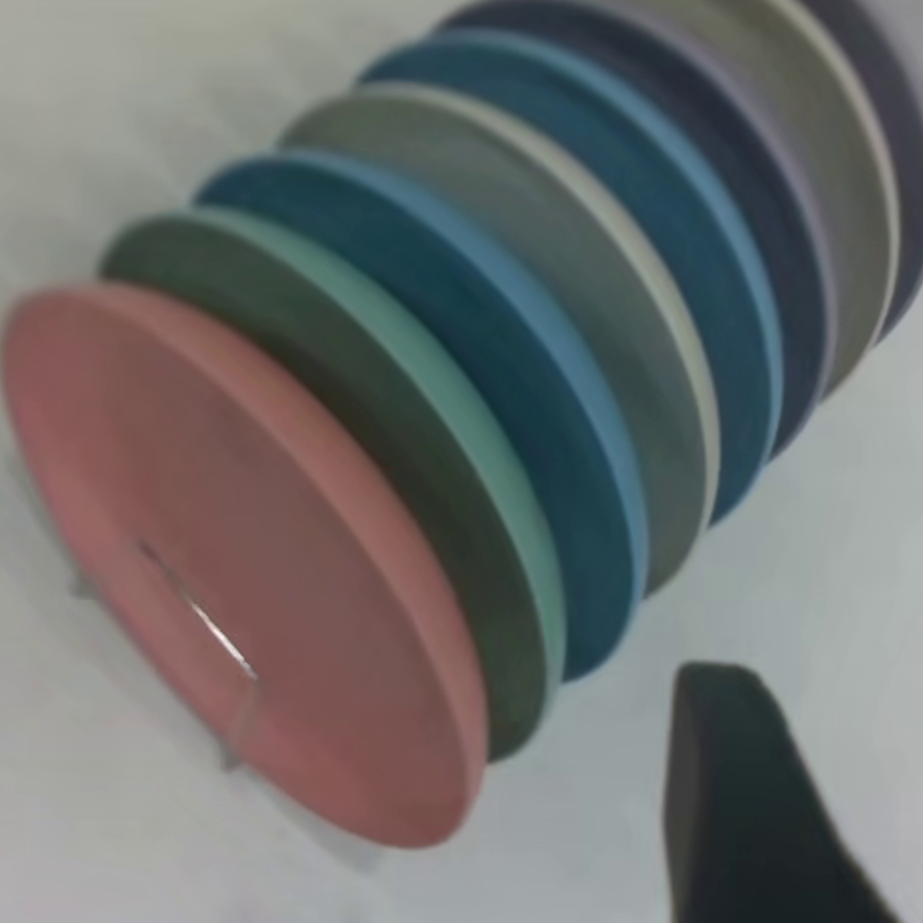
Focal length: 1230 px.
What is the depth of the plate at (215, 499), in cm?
34.0
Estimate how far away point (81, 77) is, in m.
0.534
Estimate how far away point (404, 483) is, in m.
0.305
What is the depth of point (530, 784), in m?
0.486
